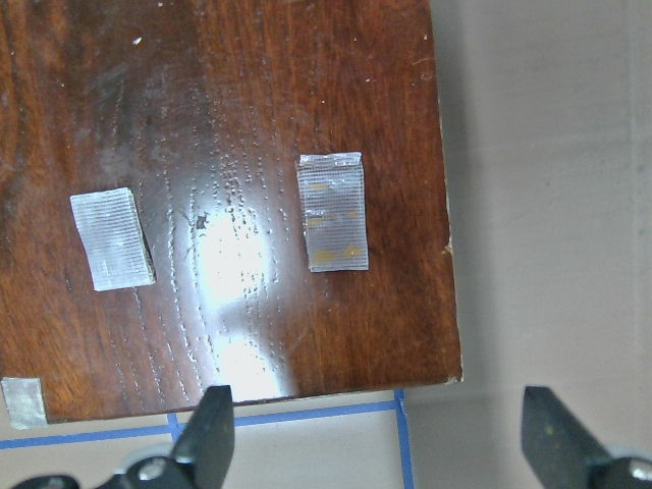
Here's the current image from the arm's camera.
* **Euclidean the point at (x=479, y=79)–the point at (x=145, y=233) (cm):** 32.1
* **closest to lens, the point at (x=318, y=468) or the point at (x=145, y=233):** point at (x=145, y=233)
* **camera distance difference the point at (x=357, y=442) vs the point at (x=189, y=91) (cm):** 26.5
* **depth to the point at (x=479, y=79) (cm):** 42.7
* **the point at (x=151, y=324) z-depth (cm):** 26.5
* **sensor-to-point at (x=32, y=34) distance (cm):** 24.2
